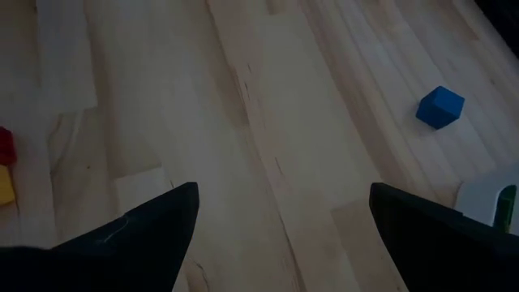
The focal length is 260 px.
In terms of the image's left and right, which way does the yellow block at <6, 183> go to reach the small blue cube at <440, 106>?
(A) right
(B) left
A
Quick one: in the image, is the yellow block at <6, 183> down or up from the small blue cube at <440, 106>?
(A) down
(B) up
A
Would the fingertips undershoot the level of the yellow block at <6, 183> were the gripper moved 20 cm forward along its axis?
(A) Yes
(B) No
B
